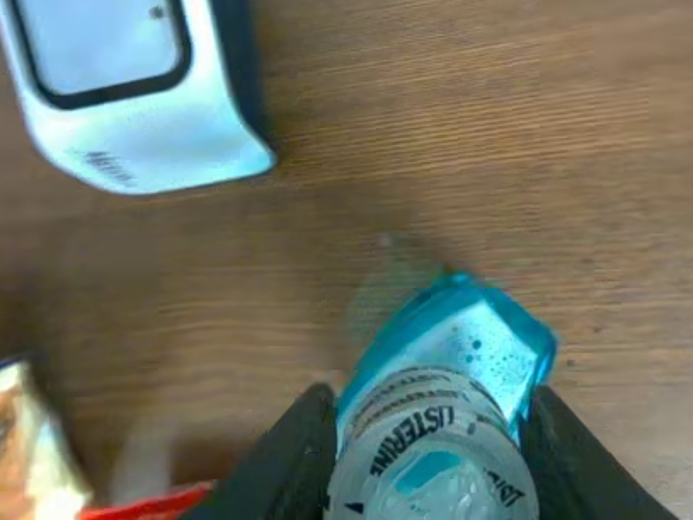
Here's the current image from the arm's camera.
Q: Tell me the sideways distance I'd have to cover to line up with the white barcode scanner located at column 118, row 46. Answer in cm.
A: left by 12.6 centimetres
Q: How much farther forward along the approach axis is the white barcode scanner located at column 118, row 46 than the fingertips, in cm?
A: about 15.7 centimetres
